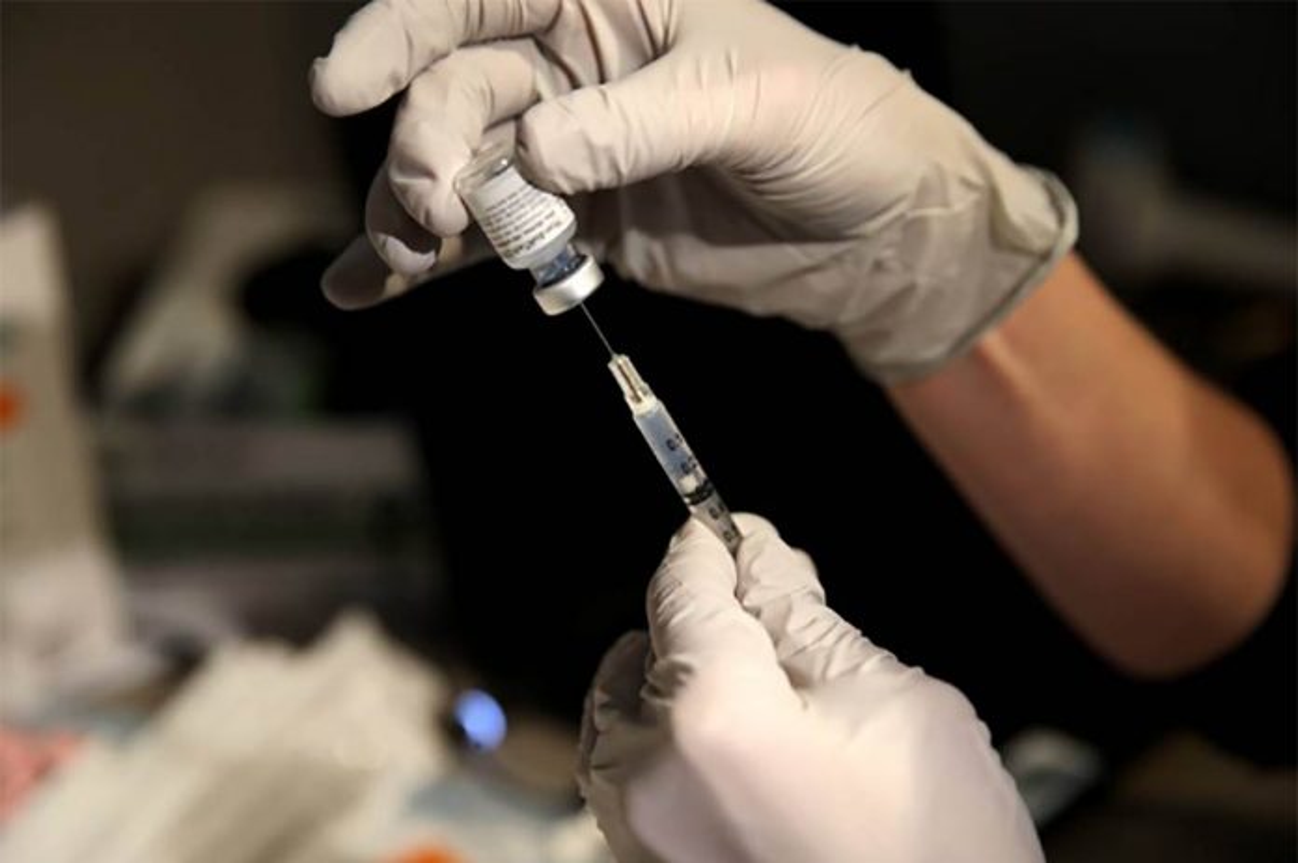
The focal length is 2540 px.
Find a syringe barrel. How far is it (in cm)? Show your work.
Pixel: (685, 470)
Opposite edges: (642, 405), (737, 550)
Apparent size = sqrt((737 - 642)**2 + (550 - 405)**2) = 173 px
Real size ~ 3.1 cm
Depth = focal length * real size / apparent size = 2540 * 3.1 / 173 = 45.5 cm
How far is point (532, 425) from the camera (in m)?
0.644
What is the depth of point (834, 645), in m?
0.419
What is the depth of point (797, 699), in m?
0.406
